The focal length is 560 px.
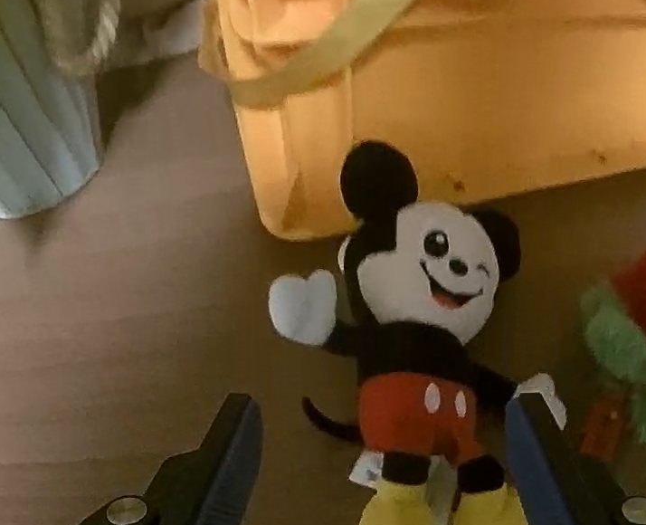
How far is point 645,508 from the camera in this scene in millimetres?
70

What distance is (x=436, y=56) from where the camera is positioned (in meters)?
0.215

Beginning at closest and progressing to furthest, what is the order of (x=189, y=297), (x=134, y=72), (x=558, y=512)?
1. (x=558, y=512)
2. (x=189, y=297)
3. (x=134, y=72)

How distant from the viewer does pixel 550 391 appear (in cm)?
19.9

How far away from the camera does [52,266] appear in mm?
279

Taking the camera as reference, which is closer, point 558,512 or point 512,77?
point 558,512

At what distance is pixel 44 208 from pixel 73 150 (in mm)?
40

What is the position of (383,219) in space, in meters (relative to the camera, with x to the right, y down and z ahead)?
(0.023, -0.016, 0.211)

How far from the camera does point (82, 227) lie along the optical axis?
29.7 cm

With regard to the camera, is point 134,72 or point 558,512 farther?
point 134,72

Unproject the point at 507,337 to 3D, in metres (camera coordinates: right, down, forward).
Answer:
(0.079, 0.033, 0.231)

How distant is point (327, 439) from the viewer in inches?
8.20

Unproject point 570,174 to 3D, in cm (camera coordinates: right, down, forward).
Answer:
(13.3, -4.8, 27.7)

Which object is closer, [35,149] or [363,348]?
[363,348]

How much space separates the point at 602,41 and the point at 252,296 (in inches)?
8.10

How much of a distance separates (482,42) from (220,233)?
0.159 metres

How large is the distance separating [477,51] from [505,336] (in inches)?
4.88

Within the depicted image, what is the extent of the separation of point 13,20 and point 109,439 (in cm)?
19.1

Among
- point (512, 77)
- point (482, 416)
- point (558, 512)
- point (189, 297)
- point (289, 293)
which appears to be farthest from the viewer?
point (189, 297)

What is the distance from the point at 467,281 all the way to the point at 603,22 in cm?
14.1

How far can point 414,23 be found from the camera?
0.626ft

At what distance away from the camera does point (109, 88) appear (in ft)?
1.311

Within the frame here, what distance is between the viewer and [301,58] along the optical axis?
190 mm
